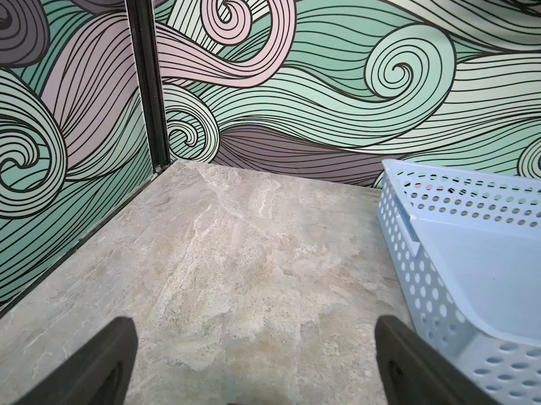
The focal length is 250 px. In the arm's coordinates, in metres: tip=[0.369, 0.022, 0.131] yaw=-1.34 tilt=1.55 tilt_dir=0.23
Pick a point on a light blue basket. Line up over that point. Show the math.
Light blue basket: pixel (501, 251)
Spot straight below the gripper: below the picture
Offset right in the picture ≈ 0.336 m
Offset up in the picture ≈ 0.192 m
Picture right, in the arm's axes = (cos(yaw), sin(yaw)) = (cos(-1.34), sin(-1.34)) = (0.229, -0.973)
Picture up, in the arm's axes = (-sin(yaw), cos(yaw)) = (0.973, 0.229)
Move = offset right * picture right + offset up * picture up = 0.336 * (0.229, -0.973) + 0.192 * (0.973, 0.229) = (0.264, -0.283) m
New position = tip + move = (0.369, 0.022) + (0.264, -0.283) = (0.633, -0.261) m
Length of the move = sqrt(0.264^2 + (-0.283)^2) = 0.387 m
Lined up before the move (within 0.02 m)? 0.387 >= 0.02, so no
